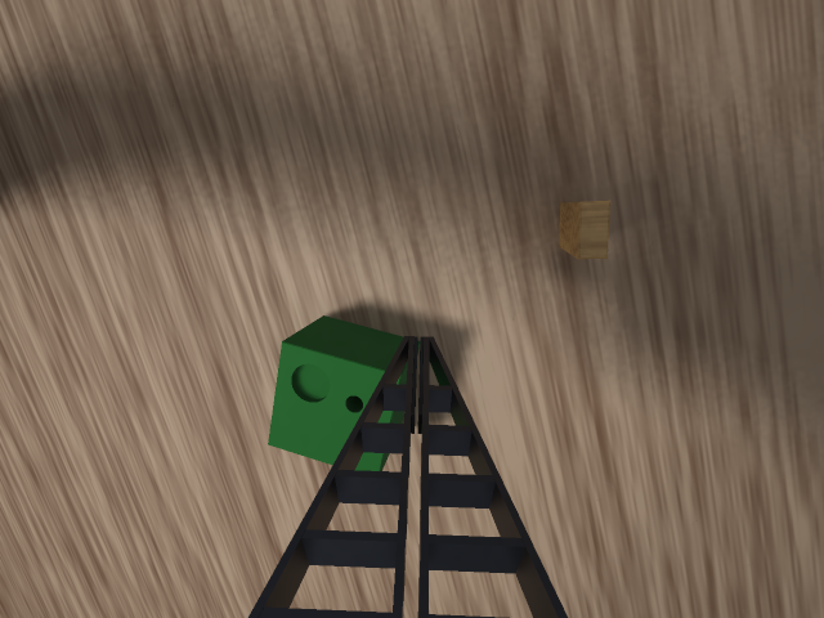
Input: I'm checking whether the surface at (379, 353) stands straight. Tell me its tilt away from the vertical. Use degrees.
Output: 0
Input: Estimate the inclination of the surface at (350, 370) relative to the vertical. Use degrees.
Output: 89
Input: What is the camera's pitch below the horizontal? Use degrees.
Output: 73
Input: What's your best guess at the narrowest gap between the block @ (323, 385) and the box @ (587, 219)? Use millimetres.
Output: 92
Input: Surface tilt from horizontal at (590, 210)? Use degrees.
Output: 1
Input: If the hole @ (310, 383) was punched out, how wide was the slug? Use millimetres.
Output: 20
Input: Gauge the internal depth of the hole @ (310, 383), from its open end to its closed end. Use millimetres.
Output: 4
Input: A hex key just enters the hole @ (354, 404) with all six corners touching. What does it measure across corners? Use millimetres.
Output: 9
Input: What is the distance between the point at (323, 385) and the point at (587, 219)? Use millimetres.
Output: 142
